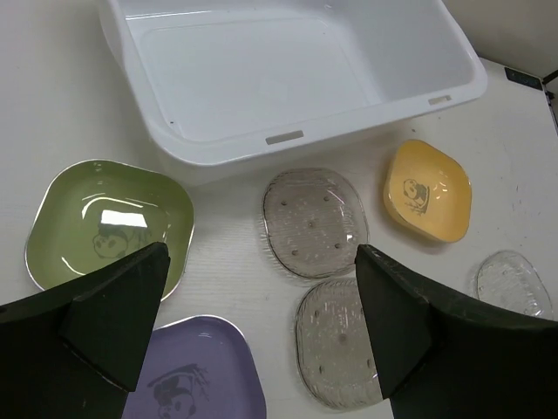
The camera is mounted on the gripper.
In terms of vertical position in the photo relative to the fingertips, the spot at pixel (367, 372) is further down.
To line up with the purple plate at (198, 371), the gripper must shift left.
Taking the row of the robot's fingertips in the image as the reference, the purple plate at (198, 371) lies below it.
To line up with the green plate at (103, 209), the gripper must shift left.
